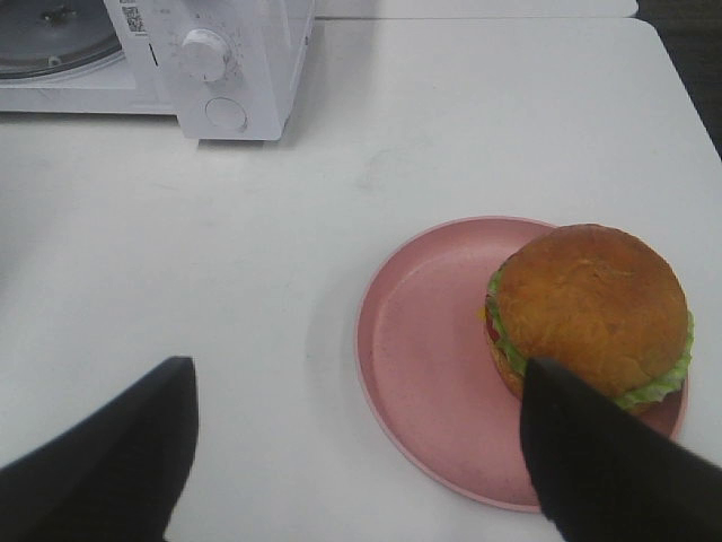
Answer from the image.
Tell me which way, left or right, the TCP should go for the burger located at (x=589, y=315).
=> Right
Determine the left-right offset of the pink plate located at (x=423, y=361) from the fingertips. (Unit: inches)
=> Right 1.9 in
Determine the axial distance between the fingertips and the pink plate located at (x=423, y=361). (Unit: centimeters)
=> Approximately 23.3 cm
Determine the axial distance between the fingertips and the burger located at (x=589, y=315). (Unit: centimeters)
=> Approximately 15.9 cm
